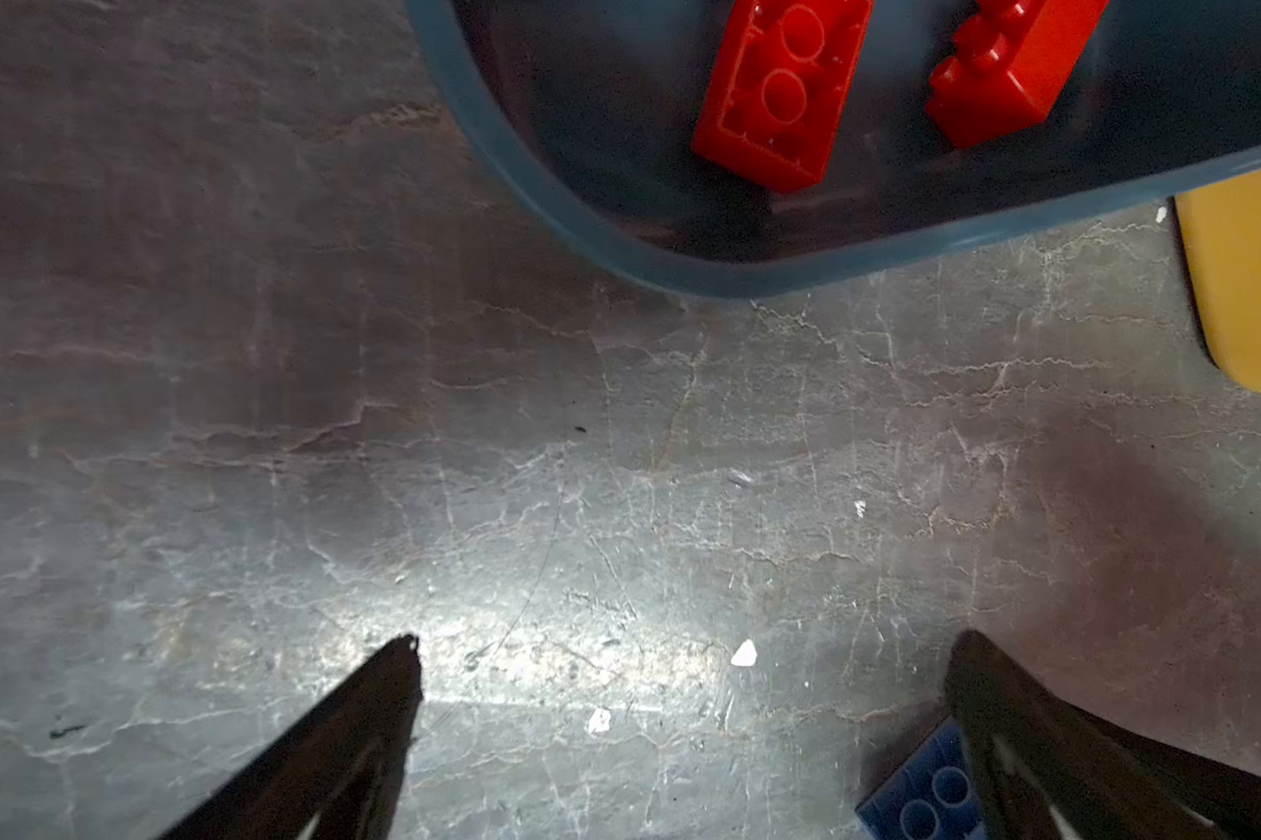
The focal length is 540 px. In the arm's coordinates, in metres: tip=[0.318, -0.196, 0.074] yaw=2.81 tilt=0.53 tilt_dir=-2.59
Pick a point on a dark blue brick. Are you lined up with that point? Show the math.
Dark blue brick: pixel (918, 795)
Spot straight below the gripper: (601, 533)
Offset right in the image: about 0.111 m
Offset up in the image: about -0.102 m
Image right, in the arm's axes = (cos(yaw), sin(yaw)) = (cos(2.81), sin(2.81)) = (-0.946, 0.326)
Image up, in the arm's axes = (-sin(yaw), cos(yaw)) = (-0.326, -0.946)
Move = offset right * image right + offset up * image up = 0.111 * (-0.946, 0.326) + (-0.102) * (-0.326, -0.946) = (-0.072, 0.133) m
Target = tip + move = (0.318, -0.196) + (-0.072, 0.133) = (0.246, -0.063) m
Length of the move = sqrt((-0.072)^2 + 0.133^2) = 0.151 m
Lined up (within 0.02 m)? 0.151 >= 0.02, so no
